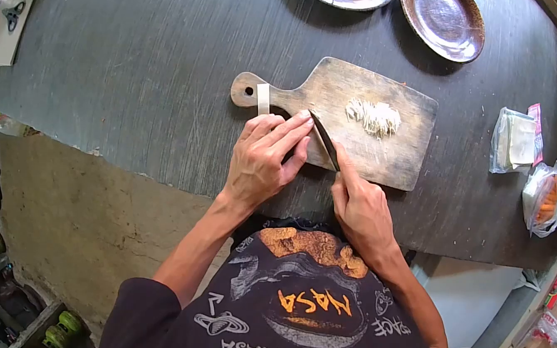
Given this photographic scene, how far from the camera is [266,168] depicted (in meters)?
0.31

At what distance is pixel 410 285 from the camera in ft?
1.04

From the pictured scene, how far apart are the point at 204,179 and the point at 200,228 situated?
0.08 m

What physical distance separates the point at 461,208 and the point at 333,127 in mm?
321

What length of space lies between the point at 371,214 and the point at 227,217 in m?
0.19

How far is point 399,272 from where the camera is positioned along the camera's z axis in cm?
31.7

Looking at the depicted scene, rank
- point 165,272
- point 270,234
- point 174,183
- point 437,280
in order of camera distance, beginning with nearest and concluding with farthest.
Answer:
point 270,234
point 165,272
point 174,183
point 437,280

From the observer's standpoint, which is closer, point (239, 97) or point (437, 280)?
point (239, 97)

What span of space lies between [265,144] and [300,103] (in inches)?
3.40

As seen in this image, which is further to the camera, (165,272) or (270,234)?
(165,272)

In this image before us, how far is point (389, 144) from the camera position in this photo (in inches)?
14.42

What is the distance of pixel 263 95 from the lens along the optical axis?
1.135 feet

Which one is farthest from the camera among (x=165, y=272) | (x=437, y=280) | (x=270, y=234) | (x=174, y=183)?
(x=437, y=280)

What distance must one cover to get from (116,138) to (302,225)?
341mm

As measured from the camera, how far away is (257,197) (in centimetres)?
33.9

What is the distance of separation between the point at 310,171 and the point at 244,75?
0.17m

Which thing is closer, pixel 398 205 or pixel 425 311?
pixel 425 311

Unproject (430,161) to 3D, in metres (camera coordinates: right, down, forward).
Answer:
(0.266, -0.021, 0.389)

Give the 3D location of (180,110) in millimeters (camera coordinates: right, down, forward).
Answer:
(-150, -96, 362)

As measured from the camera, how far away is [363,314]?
0.747 feet

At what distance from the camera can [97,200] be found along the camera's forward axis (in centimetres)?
135.1

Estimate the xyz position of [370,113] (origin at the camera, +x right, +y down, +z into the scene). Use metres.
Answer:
(0.135, -0.090, 0.353)

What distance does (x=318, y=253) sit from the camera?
30.0cm
